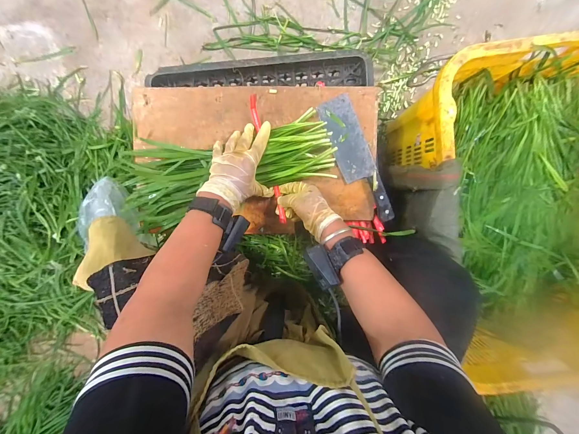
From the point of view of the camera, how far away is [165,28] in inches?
31.13

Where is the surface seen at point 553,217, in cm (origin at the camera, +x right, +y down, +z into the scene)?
(67.2, 0.2, 63.1)

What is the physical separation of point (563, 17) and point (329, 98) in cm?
100.9

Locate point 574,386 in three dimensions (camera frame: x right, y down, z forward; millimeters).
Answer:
(1180, 702, 1030)

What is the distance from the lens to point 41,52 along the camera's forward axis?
2.655 feet

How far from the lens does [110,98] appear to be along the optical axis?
31.94 inches

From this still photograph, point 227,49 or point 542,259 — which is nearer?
point 542,259

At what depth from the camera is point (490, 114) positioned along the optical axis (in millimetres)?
602

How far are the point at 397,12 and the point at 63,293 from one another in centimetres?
142.7

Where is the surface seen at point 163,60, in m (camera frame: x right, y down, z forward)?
(-0.407, -0.506, 0.805)

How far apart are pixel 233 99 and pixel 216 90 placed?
0.04m

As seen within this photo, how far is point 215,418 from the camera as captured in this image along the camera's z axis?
0.830ft

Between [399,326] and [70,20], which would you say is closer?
[399,326]

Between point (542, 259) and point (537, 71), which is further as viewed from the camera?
point (542, 259)

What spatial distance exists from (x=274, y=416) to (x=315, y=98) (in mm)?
532

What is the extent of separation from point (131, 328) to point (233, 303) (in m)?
0.20

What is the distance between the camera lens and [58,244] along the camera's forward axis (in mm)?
741

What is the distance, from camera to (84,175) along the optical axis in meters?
0.76

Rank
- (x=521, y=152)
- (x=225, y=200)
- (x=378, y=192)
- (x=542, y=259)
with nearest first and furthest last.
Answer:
(x=225, y=200) < (x=378, y=192) < (x=521, y=152) < (x=542, y=259)

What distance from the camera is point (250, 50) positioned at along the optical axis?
805 mm

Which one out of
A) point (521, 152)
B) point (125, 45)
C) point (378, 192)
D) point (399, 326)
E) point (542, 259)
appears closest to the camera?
point (399, 326)

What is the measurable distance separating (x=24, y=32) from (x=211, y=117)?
2.781 ft

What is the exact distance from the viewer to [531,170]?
593 mm
